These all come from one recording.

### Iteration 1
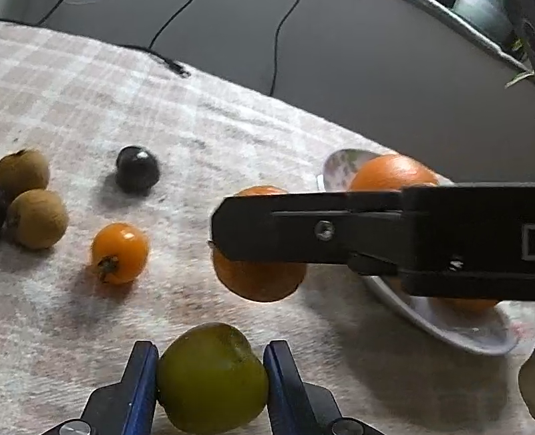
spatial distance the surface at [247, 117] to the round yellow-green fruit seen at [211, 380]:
10.6 inches

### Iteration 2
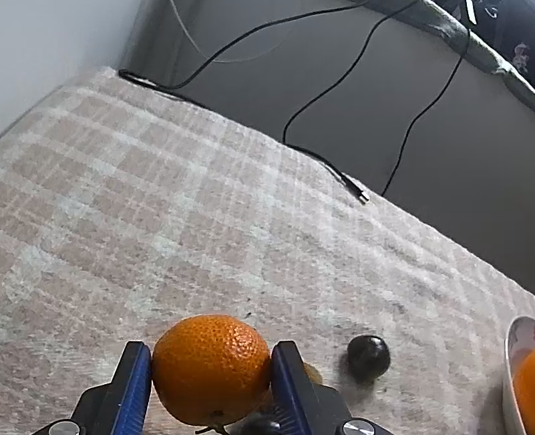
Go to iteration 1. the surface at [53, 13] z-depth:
20.2 inches

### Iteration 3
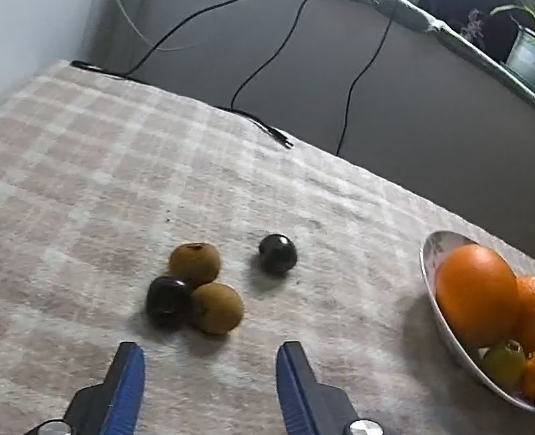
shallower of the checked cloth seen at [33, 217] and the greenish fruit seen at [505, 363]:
the checked cloth

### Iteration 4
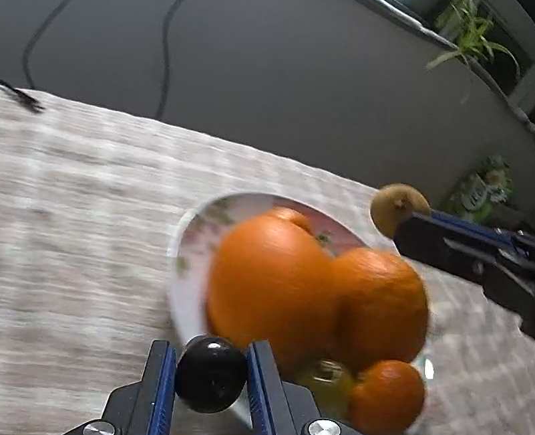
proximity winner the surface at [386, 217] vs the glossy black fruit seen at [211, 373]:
the glossy black fruit seen at [211, 373]
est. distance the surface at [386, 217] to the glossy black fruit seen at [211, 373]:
4.1 inches
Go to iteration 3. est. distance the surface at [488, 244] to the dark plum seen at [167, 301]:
17.0 inches

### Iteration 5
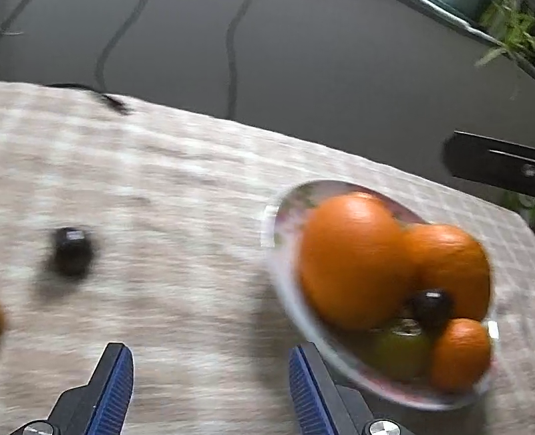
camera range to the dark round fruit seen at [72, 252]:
7.4 inches
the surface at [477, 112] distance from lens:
29.4 inches
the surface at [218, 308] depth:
8.4 inches

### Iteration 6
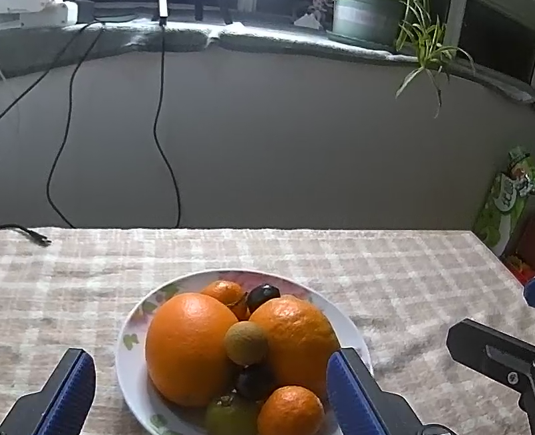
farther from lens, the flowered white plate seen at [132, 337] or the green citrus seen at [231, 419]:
the flowered white plate
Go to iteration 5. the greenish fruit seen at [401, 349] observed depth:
7.5 inches
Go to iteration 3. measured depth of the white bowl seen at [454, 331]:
10.0 inches
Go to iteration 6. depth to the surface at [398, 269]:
17.6 inches
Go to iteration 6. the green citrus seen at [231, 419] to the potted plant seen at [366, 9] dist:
27.9 inches
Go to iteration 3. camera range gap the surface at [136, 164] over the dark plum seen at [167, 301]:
3.6 inches
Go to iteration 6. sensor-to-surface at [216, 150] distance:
26.9 inches
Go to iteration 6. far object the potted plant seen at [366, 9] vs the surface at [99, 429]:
the potted plant seen at [366, 9]
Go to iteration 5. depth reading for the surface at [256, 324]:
8.5 inches
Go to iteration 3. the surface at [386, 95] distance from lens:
25.7 inches
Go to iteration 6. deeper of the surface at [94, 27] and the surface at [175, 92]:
the surface at [175, 92]
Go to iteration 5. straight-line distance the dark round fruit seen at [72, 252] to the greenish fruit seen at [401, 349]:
6.7 inches
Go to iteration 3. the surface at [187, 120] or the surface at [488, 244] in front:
the surface at [187, 120]
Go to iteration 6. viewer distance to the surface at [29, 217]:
24.9 inches
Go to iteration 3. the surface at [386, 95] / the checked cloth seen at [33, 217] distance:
23.5 inches
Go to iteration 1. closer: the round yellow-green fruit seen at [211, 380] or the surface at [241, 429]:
the round yellow-green fruit seen at [211, 380]
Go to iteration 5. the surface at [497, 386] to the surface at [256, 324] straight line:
7.5 inches
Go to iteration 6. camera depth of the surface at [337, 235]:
19.2 inches
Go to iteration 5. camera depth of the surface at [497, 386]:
9.8 inches
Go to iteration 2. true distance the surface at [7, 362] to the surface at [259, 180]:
8.0 inches
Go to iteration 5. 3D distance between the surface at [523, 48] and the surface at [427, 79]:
7.8 inches
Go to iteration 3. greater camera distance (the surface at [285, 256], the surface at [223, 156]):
the surface at [223, 156]
